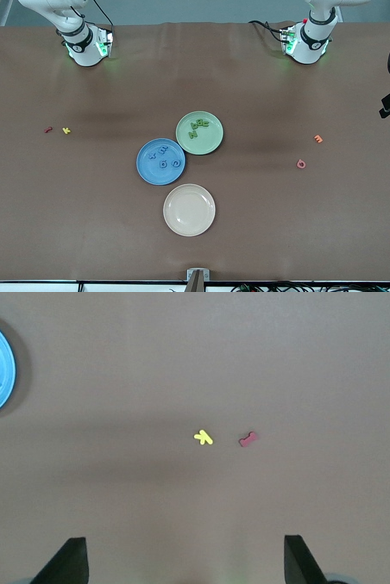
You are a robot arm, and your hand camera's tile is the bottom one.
Which is further off, the point at (283, 366) or the point at (256, 571)?
Answer:
The point at (256, 571).
What distance is the point at (128, 302) from the camera at? Roughly is fine. Say it as you would aloud.
Answer:
Twenty-three inches.
Estimate the camera's range to the point at (183, 350). Roughly is fine. Say it as you would aloud.
Answer:
Twenty-four inches.
How far into the scene is the point at (14, 439), counting from the camera? Roughly is fine. Say it as you would aloud.
Answer:
Twenty-six inches.
What depth does the camera see the point at (202, 309) at? Roughly is fine. Say it as you would aloud.
Answer:
Twenty-three inches.
What depth would a depth sensor at the camera report for the point at (75, 382)? Roughly is fine. Say it as you would aloud.
Answer:
Twenty-four inches.
